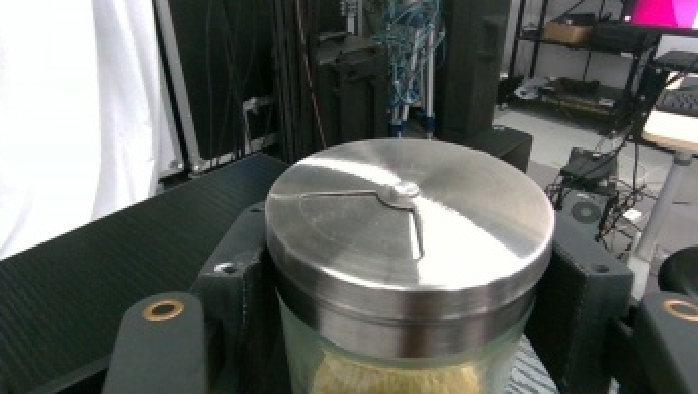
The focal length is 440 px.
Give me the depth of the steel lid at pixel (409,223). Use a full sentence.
The steel lid at pixel (409,223) lies at roughly 0.08 m from the camera.
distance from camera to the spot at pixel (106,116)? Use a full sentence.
From where the picture was taken, the spot at pixel (106,116) is about 1.51 m away.
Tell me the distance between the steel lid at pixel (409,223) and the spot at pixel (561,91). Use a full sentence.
The real-world distance between the steel lid at pixel (409,223) and the spot at pixel (561,91) is approximately 2.96 m.
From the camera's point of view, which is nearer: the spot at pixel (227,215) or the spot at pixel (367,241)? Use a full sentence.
When the spot at pixel (227,215) and the spot at pixel (367,241) are compared by distance to the camera, the closer is the spot at pixel (367,241).
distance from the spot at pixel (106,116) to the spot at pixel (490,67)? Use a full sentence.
A string stretched from the spot at pixel (106,116) to the spot at pixel (490,67) would measure 1.75 m.
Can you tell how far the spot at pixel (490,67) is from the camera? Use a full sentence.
Relative to the camera, the spot at pixel (490,67) sits at a depth of 2.23 m.
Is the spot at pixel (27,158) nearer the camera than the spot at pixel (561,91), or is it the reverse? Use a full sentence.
For the spot at pixel (27,158) versus the spot at pixel (561,91), closer to the camera is the spot at pixel (27,158).
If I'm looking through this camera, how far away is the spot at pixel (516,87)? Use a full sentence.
In this image, the depth of the spot at pixel (516,87) is roughly 2.91 m.
